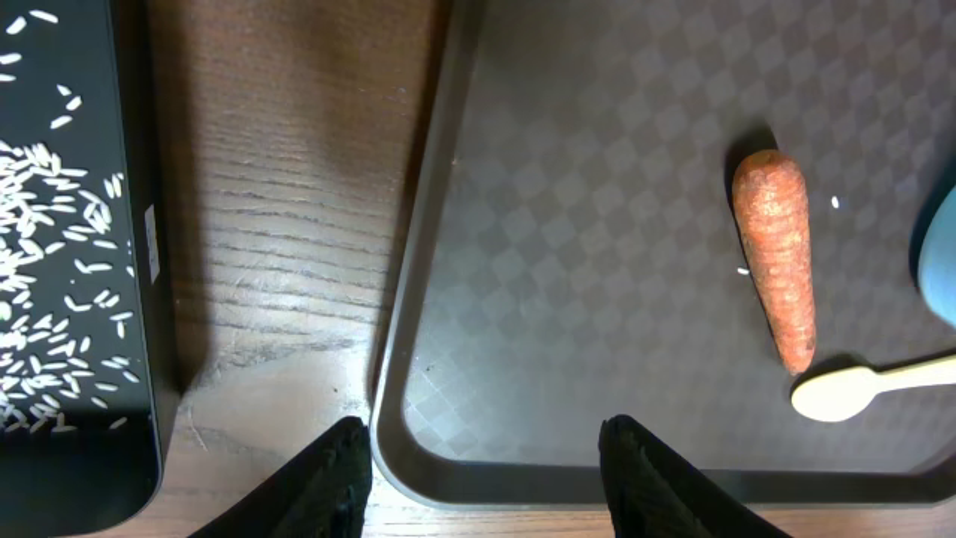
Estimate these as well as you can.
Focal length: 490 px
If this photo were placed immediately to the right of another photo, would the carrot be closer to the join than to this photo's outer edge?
No
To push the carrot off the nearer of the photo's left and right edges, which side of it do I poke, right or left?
Left
